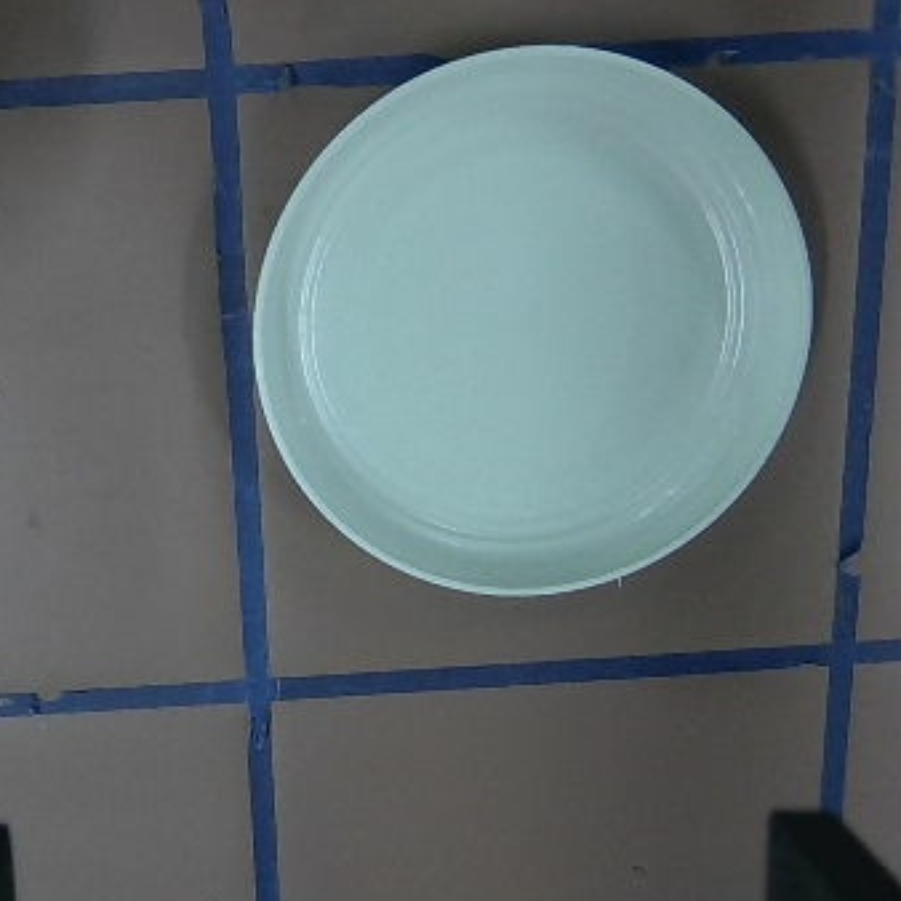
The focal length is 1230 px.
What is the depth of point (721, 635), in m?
0.502
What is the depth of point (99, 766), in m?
0.510
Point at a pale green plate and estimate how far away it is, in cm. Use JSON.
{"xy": [537, 291], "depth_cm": 45.6}
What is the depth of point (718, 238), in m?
0.448
